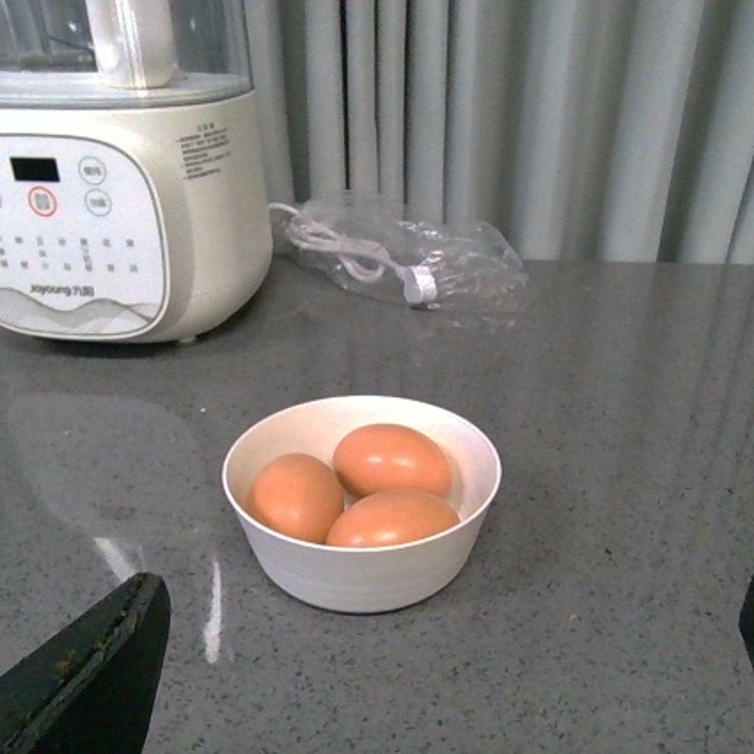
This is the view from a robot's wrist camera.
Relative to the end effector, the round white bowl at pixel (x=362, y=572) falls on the left.
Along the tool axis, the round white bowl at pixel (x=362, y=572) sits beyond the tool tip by 126 mm.
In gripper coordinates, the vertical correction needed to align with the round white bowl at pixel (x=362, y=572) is 106 mm down.
